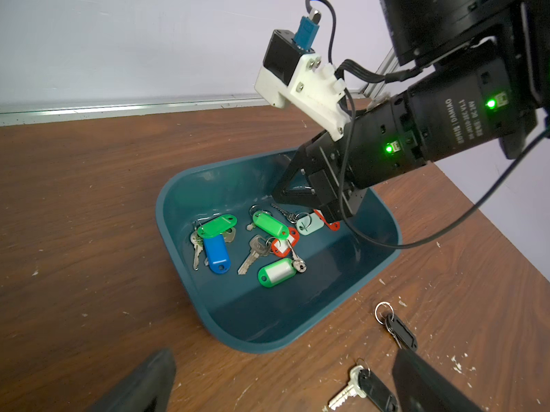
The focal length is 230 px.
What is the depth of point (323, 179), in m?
0.192
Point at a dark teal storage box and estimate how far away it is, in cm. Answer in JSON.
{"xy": [256, 318], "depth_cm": 23.5}
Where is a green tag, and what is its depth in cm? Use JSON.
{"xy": [279, 271], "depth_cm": 26.3}
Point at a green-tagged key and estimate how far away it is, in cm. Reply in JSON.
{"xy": [211, 229], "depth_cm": 25.6}
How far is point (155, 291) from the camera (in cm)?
21.6
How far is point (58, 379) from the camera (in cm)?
16.5
